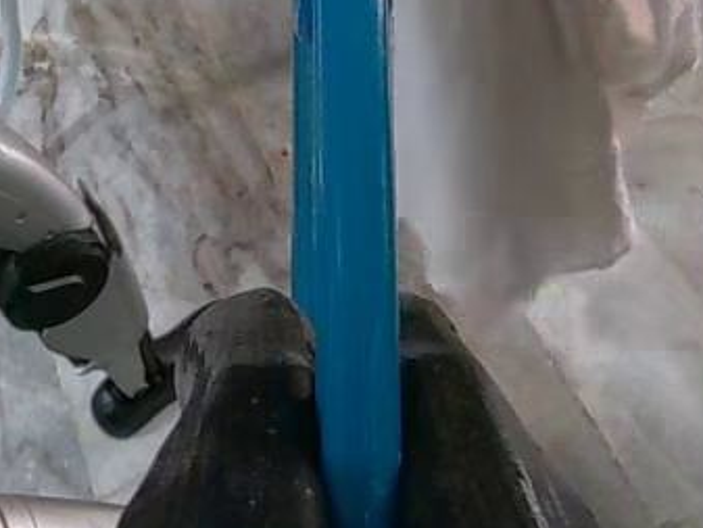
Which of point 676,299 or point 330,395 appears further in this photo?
point 676,299

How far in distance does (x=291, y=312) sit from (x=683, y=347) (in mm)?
786

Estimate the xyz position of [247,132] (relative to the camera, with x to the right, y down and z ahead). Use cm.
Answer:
(-12.0, -14.7, 96.3)

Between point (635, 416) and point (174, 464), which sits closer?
point (174, 464)

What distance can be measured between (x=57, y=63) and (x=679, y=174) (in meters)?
0.733

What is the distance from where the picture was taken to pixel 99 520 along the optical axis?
0.327 m

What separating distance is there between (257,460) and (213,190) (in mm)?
893

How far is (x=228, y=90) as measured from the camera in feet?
3.247

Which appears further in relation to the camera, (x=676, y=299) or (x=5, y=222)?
(x=676, y=299)

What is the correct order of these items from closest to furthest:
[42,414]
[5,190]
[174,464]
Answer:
[174,464] < [5,190] < [42,414]

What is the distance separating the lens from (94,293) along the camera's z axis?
0.528 meters

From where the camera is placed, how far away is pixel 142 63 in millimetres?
1026

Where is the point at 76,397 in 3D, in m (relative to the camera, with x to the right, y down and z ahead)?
(-0.292, 0.143, 0.864)

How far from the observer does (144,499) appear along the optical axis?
6.2cm

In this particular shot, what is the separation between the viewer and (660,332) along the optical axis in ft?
2.662

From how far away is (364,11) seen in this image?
0.079 metres

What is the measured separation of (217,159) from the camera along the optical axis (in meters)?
0.953

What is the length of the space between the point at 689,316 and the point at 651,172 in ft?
0.512

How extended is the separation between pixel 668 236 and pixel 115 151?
606 millimetres

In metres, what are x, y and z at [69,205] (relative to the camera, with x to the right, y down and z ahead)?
(-0.167, -0.034, 0.487)

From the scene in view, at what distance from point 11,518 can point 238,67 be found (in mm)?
780

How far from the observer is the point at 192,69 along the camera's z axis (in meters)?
1.010

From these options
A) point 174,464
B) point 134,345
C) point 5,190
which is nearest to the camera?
point 174,464
